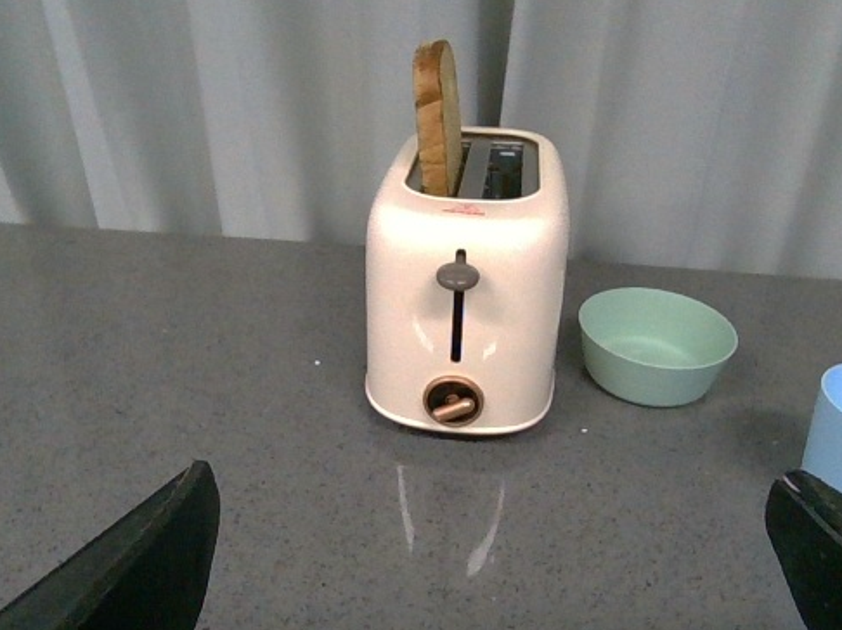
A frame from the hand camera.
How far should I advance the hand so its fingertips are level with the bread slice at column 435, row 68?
Approx. 38.4 cm.
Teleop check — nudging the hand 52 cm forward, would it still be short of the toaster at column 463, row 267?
no
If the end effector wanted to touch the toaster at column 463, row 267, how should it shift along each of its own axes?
1.3 cm to the right, 8.5 cm down and 27.6 cm forward.
